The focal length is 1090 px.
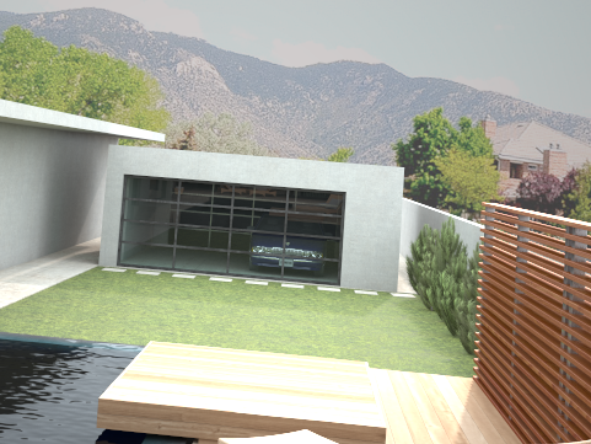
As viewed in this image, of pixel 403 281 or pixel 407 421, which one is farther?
pixel 403 281

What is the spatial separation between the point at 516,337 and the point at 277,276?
16.1 meters

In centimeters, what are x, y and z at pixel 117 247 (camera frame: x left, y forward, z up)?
(411, 2519, -60)

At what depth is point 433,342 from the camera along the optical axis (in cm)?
1790

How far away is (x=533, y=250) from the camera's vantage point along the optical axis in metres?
8.67

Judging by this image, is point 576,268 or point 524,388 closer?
point 576,268

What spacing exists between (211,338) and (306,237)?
30.4 feet

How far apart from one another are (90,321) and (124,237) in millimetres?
8689

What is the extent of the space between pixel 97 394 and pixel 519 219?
3.80 metres

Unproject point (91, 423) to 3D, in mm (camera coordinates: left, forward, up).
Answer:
(1491, 8137, -1449)

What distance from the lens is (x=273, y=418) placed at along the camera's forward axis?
7.83 metres

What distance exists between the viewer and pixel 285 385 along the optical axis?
8.90 m

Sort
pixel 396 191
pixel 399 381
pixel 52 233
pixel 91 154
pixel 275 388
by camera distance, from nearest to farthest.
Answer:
pixel 275 388, pixel 399 381, pixel 396 191, pixel 52 233, pixel 91 154

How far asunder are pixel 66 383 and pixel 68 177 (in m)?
19.1

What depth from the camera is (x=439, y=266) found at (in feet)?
67.0

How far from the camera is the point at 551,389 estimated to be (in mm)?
8165

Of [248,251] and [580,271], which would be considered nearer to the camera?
[580,271]

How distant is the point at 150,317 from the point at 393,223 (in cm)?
877

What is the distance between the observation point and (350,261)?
82.4ft

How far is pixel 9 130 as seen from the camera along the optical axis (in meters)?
21.9

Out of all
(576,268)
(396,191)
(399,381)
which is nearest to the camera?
(576,268)

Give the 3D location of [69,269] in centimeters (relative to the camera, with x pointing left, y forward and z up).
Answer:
(488, 2359, -104)

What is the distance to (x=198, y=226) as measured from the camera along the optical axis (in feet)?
82.8
